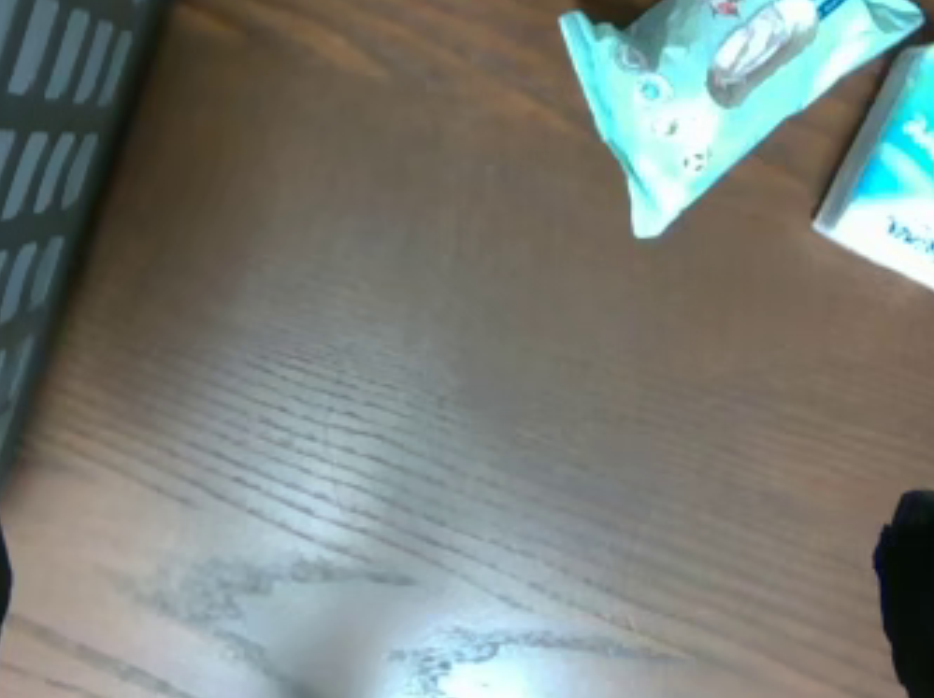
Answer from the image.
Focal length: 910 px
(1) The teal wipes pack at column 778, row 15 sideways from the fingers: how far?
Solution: Looks like 113 millimetres to the right.
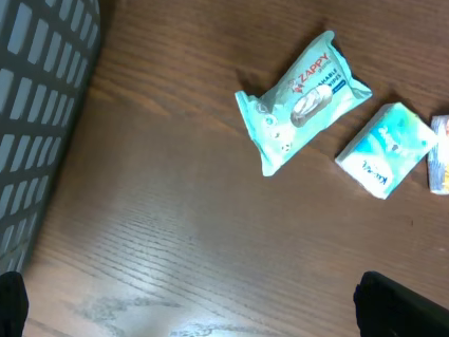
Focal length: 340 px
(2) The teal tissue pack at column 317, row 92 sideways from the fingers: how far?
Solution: Looks like 113 millimetres to the right.
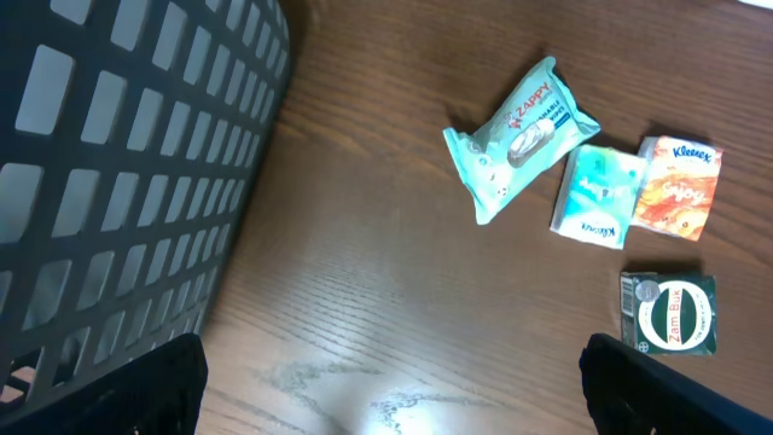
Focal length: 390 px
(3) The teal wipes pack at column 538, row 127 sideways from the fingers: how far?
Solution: Looks like 113 millimetres to the right.
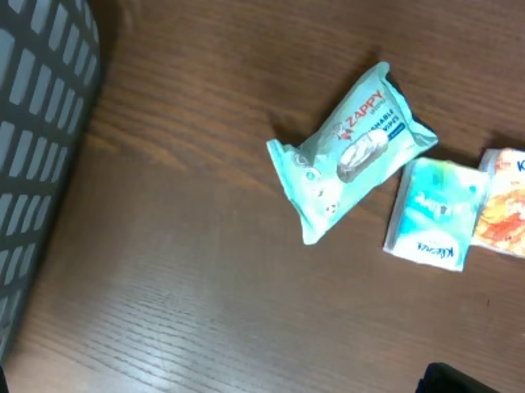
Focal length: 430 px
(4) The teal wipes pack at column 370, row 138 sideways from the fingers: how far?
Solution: Looks like 112 millimetres to the right.
